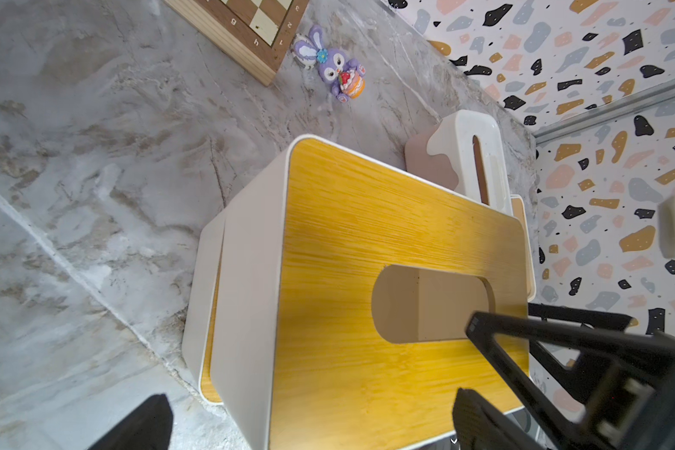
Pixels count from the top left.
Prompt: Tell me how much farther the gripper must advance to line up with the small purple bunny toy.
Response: 34.1 centimetres

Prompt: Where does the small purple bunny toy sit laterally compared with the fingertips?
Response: 3.2 centimetres to the right

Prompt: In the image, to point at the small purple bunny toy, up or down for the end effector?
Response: Up

